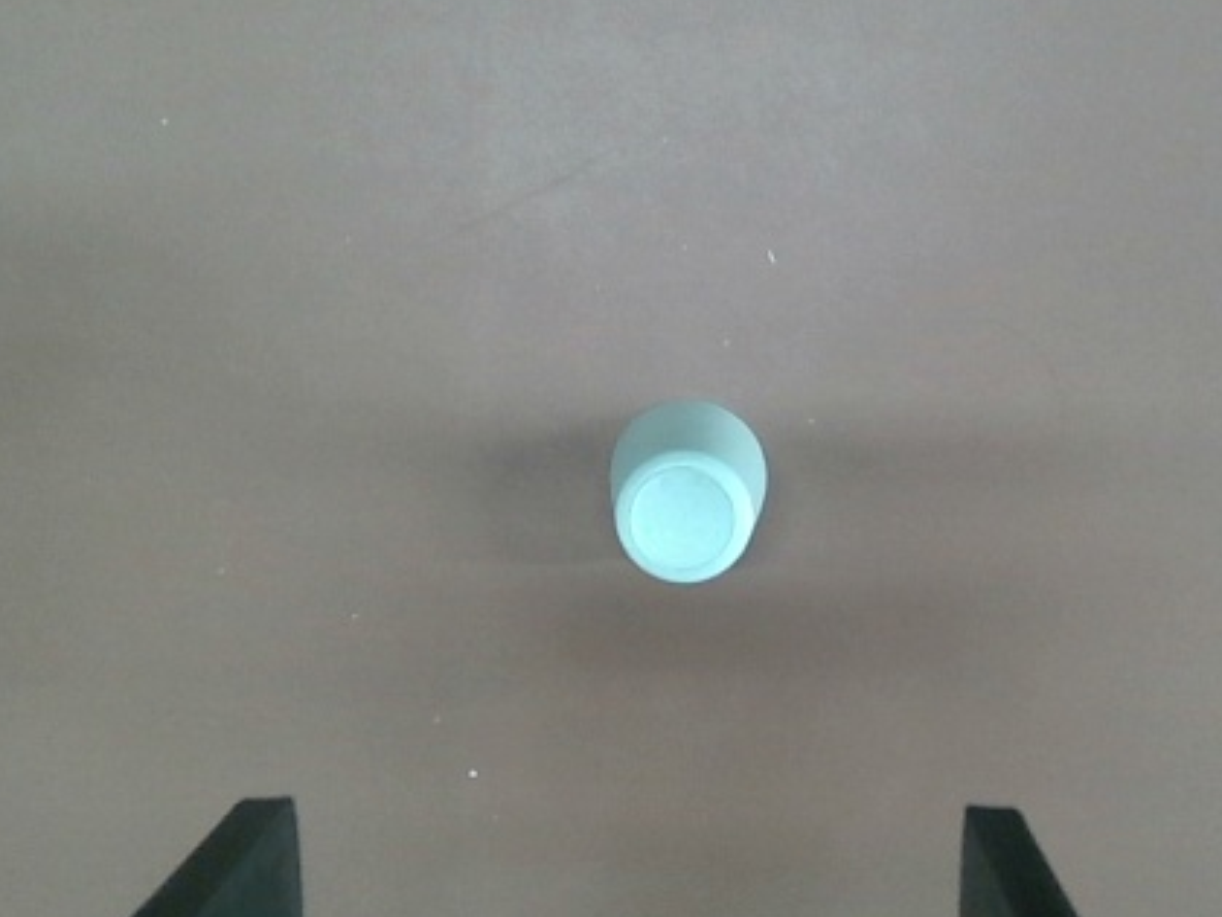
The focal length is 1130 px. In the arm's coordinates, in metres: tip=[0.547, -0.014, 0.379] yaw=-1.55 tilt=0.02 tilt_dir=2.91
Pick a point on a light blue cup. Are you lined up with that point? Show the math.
Light blue cup: pixel (688, 461)
Going straight down, the gripper lands at: (686, 474)
Offset right in the picture ~ 0.000 m
Offset up in the picture ~ 0.006 m
Picture right, in the arm's axes = (cos(yaw), sin(yaw)) = (cos(-1.55), sin(-1.55)) = (0.021, -1.000)
Picture up, in the arm's axes = (-sin(yaw), cos(yaw)) = (1.000, 0.021)
Move = offset right * picture right + offset up * picture up = 0.000 * (0.021, -1.000) + 0.006 * (1.000, 0.021) = (0.006, 0.000) m
Target = tip + move = (0.547, -0.014) + (0.006, 0.000) = (0.553, -0.014) m
Length of the move = sqrt(0.006**2 + 0.000**2) = 0.006 m
Lined up (within 0.02 m)? 0.006 < 0.02, so yes
